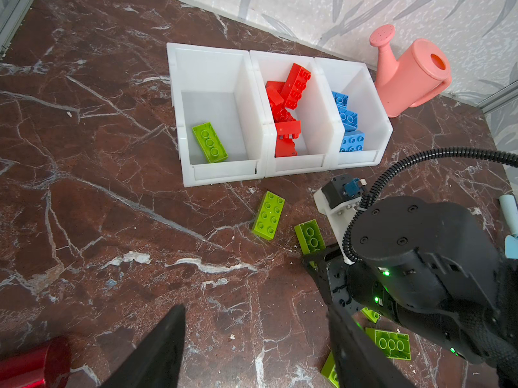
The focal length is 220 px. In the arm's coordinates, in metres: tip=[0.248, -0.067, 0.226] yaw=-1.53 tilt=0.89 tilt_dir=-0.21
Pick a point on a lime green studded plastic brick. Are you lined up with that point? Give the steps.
Lime green studded plastic brick: pixel (265, 225)
Going straight down, the gripper lands at: (205, 298)
Gap right in the picture ≈ 0.078 m
Gap up in the picture ≈ 0.091 m
Picture right, in the arm's axes = (cos(yaw), sin(yaw)) = (cos(-1.53), sin(-1.53)) = (0.041, -0.999)
Picture up, in the arm's axes = (-sin(yaw), cos(yaw)) = (0.999, 0.041)
Move = gap right × picture right + gap up × picture up = 0.078 × (0.041, -0.999) + 0.091 × (0.999, 0.041) = (0.094, -0.074) m
New position = tip + move = (0.248, -0.067) + (0.094, -0.074) = (0.342, -0.141) m
Distance to move = √(0.094² + (-0.074)²) = 0.120 m
Lined up (within 0.02 m)? 0.120 ≥ 0.02, so no
